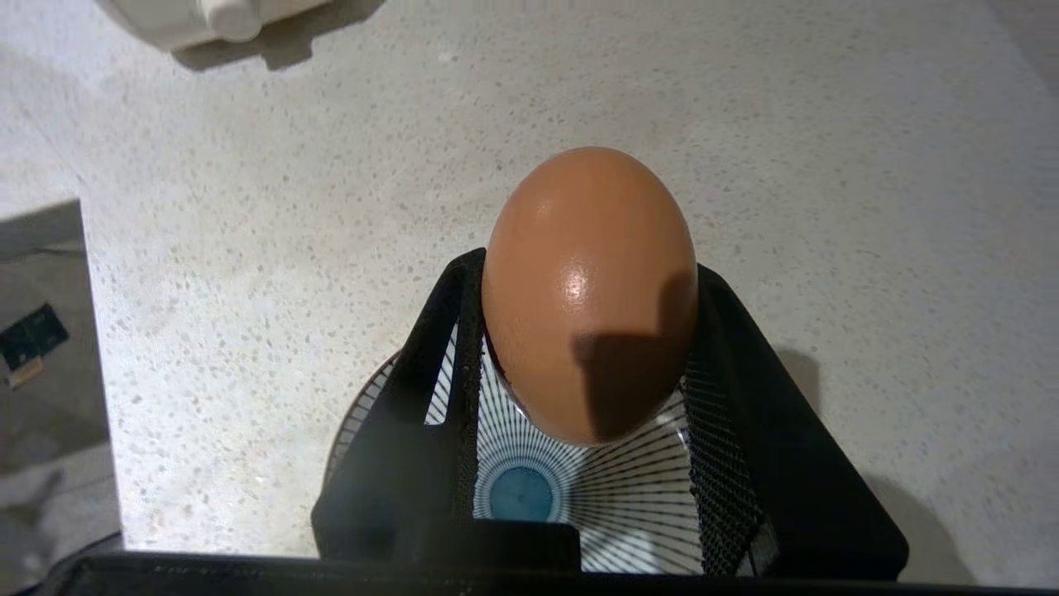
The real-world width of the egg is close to 3.9 cm.
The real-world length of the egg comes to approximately 5.5 cm.
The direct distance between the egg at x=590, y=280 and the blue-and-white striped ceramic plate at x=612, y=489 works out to 20.2 cm.
